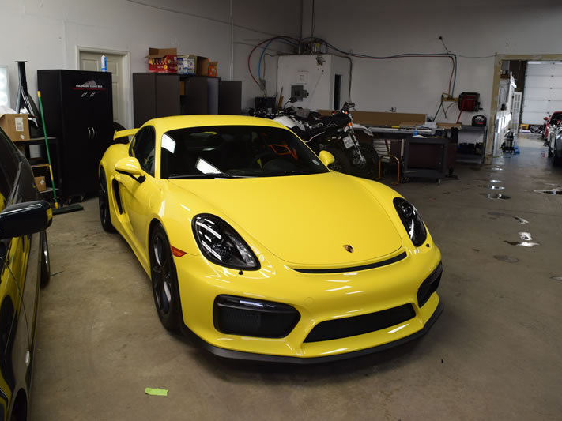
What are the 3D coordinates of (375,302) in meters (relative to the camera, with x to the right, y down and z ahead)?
(0.41, 0.40, 2.08)

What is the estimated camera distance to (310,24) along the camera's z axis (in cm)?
1185

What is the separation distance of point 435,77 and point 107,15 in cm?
715

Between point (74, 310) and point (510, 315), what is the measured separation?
263cm

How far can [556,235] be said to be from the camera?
474 centimetres

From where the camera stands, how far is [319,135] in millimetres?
7201

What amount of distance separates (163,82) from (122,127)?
43.8 inches

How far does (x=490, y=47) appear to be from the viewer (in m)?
10.3

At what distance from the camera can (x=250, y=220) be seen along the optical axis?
2.28m

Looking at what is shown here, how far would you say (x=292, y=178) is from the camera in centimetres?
290

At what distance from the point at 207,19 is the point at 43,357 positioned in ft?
25.6

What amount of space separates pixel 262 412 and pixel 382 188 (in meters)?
1.50

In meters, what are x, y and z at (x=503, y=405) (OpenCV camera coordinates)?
(0.95, 0.83, 2.07)

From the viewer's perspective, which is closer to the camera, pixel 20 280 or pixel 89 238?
pixel 20 280

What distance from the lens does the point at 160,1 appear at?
25.4 feet

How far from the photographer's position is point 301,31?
12.0 m

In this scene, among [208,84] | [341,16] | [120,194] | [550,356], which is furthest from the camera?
[341,16]

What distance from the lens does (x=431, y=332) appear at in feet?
8.76

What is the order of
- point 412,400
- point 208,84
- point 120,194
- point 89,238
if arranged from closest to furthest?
point 412,400 < point 120,194 < point 89,238 < point 208,84

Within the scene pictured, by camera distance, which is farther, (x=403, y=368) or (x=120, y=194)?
(x=120, y=194)

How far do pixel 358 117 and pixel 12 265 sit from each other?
34.3ft

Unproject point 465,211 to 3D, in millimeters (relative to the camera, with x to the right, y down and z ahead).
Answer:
(2196, 9, 5734)

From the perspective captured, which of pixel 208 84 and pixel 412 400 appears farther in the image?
pixel 208 84
